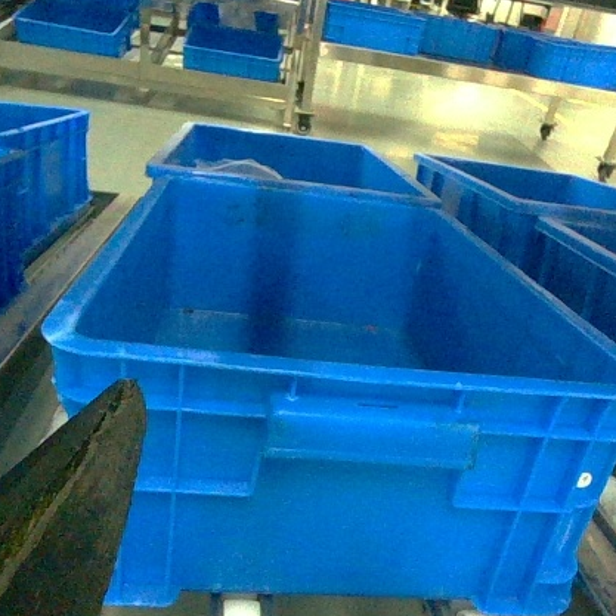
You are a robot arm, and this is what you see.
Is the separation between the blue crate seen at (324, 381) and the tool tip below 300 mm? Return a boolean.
True
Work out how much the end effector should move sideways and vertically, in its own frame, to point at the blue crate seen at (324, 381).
Left 2 mm and down 97 mm
